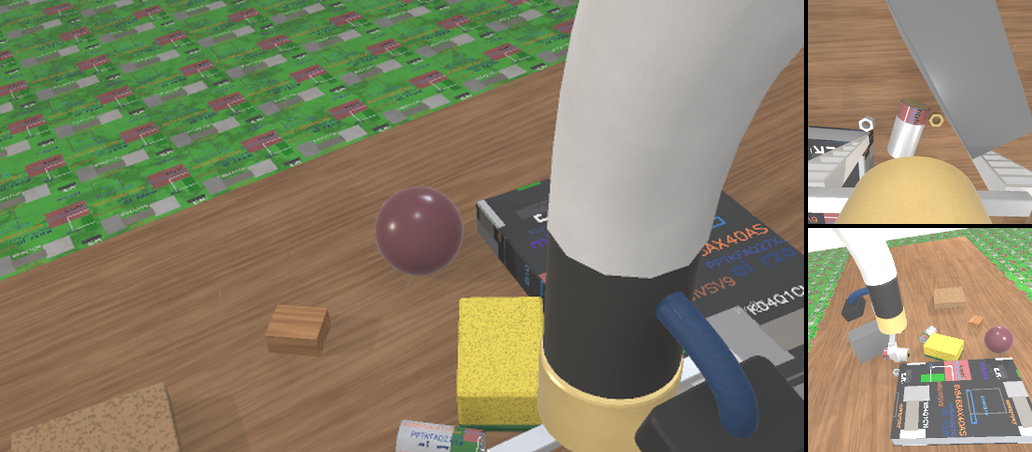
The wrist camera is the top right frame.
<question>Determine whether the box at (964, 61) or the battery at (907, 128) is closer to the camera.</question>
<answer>the box</answer>
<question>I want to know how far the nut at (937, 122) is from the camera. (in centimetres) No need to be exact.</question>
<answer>15 cm</answer>
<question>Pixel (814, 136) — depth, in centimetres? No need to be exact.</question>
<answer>14 cm</answer>
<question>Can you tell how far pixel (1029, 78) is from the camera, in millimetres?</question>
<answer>141 mm</answer>
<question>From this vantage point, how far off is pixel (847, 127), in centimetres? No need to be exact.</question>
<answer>16 cm</answer>
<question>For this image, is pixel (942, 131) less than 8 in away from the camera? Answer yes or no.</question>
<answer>yes</answer>
